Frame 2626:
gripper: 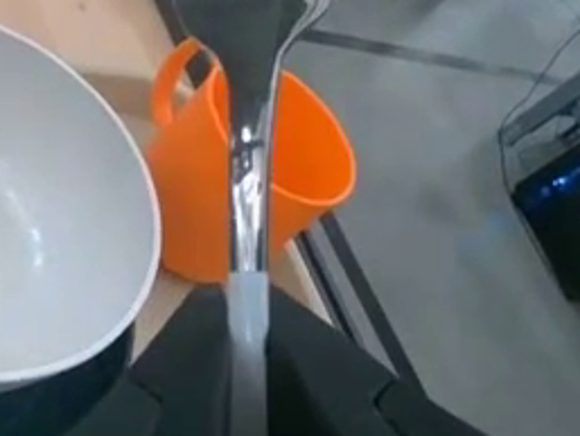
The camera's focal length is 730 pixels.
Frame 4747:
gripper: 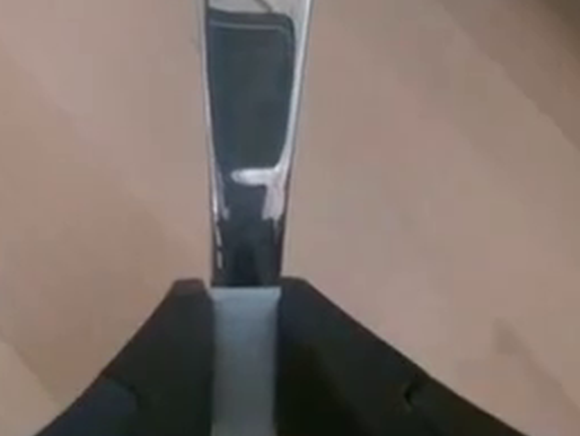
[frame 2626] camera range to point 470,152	2.90 metres
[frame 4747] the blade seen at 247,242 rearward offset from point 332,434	0.02 metres
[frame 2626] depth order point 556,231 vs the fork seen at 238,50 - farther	point 556,231
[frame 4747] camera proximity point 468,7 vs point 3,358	point 3,358
